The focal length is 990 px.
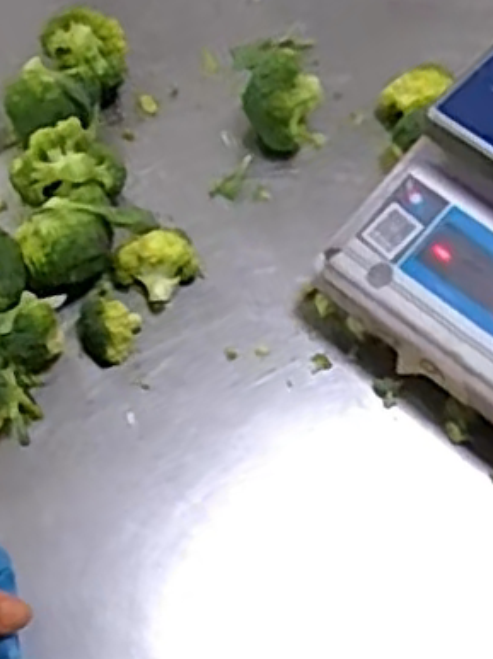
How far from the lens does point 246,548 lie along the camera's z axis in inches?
22.80

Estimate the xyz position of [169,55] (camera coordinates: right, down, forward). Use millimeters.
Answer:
(-58, -197, 733)

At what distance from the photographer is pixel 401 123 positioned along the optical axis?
704 millimetres

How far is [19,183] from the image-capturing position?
638mm

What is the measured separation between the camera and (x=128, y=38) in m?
0.72

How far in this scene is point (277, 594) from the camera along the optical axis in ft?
1.88

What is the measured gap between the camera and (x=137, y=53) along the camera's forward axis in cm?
72.6

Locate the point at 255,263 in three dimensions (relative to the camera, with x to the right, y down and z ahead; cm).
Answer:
(0.4, -4.2, 66.3)

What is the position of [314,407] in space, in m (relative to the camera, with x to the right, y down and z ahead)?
(0.041, 0.049, 0.619)

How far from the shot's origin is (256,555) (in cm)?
57.9

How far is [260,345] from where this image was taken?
0.64m

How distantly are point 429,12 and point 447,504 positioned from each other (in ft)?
1.23

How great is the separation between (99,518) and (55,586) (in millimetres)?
48

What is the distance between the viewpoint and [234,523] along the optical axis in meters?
0.58
